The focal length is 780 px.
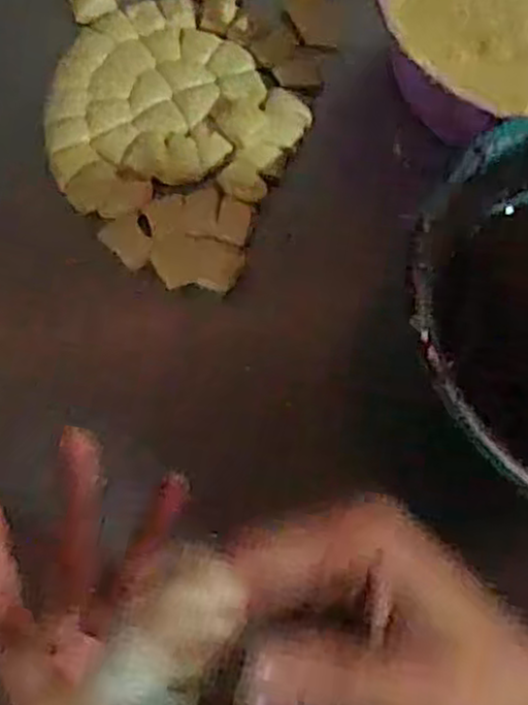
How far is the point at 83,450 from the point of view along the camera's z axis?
12.81 inches

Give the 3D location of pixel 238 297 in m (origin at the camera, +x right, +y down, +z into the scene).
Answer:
(-0.021, -0.046, 0.627)

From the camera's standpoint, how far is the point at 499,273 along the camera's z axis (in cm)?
60.8

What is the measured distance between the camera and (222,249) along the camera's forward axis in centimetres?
62.5

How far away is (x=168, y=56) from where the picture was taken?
66.1 cm

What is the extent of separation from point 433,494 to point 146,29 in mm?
465

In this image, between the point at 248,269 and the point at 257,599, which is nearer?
the point at 257,599

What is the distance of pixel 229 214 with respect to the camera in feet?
2.071

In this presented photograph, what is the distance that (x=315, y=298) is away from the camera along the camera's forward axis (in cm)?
63.9

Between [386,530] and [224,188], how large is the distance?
1.367 feet

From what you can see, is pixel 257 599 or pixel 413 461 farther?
pixel 413 461

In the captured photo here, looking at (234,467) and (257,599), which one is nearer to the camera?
(257,599)

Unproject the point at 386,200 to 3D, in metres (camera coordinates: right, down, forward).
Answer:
(0.103, -0.130, 0.653)

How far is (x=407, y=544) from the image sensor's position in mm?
273

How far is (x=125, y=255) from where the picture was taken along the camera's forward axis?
613 mm

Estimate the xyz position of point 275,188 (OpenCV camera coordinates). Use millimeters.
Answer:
(10, -140, 646)

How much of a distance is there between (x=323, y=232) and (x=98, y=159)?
0.647 feet

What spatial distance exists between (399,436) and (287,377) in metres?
0.100

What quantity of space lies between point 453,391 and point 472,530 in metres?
0.177

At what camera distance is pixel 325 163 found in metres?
0.655

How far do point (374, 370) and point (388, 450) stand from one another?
0.063 metres
